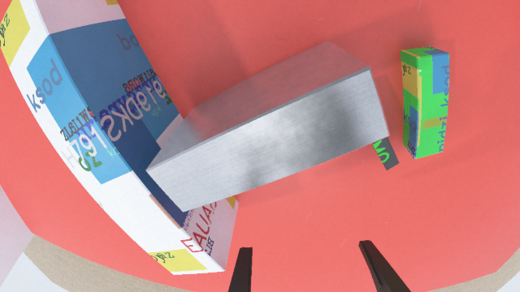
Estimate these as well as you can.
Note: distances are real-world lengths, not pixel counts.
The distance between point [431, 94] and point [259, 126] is 10.9 cm.
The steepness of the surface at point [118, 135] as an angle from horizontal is 90 deg.
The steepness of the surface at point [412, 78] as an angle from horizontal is 90 deg.
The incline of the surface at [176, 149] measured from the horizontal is 90 deg.
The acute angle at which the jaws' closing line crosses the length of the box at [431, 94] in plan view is 75 deg.
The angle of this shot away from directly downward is 32 deg.
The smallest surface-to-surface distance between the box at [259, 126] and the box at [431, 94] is 3.9 cm.
